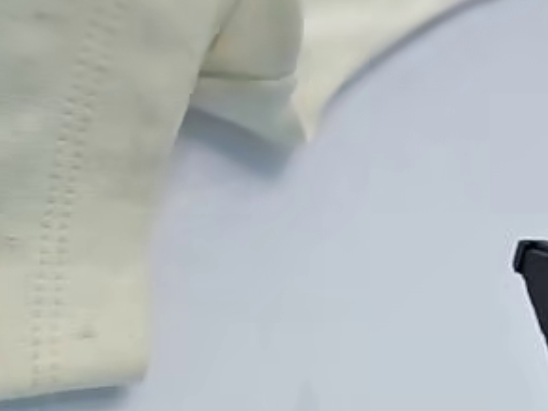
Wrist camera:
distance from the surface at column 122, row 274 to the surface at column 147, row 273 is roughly 0.006 metres
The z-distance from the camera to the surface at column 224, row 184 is 0.129 metres.
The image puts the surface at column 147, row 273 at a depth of 0.113 metres.
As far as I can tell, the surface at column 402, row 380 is 0.161 metres from the camera.
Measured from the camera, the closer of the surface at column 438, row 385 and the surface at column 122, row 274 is the surface at column 122, row 274.
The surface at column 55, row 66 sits 0.100 metres from the camera.
